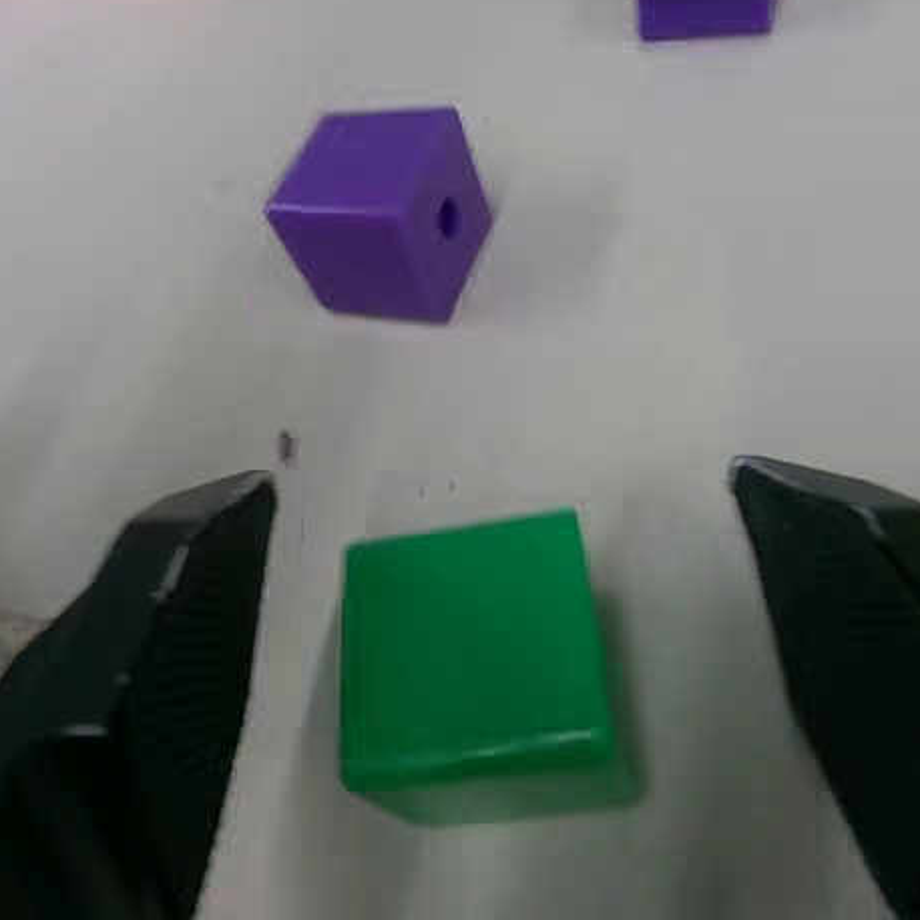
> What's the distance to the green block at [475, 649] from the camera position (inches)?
3.5 inches.
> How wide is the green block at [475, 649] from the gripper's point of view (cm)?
3.1 centimetres.
